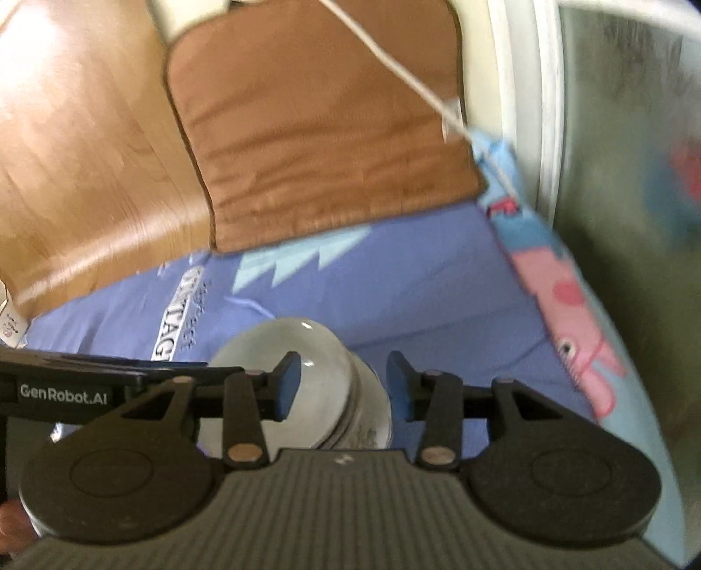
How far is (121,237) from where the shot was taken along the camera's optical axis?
1.607 ft

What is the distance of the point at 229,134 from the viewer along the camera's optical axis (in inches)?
15.47

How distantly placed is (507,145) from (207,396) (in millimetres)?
499

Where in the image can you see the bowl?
(373, 416)

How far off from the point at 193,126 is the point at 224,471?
448 millimetres

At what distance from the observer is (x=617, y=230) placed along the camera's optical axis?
0.994 feet

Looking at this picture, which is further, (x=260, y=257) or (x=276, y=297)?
(x=260, y=257)

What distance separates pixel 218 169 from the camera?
1.398 feet

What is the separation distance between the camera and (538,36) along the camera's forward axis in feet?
0.91

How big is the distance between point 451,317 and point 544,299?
0.267 ft

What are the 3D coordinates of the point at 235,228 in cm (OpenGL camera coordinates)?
(-15.2, 7.5, -44.9)

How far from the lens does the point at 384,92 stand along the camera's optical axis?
37.1cm

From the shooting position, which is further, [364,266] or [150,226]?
[150,226]

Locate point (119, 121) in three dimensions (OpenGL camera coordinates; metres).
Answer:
(-0.327, 0.236, -0.358)

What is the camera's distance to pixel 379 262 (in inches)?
12.46

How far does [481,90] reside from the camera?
387mm

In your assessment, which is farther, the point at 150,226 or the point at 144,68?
the point at 150,226

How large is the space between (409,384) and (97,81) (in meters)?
0.53
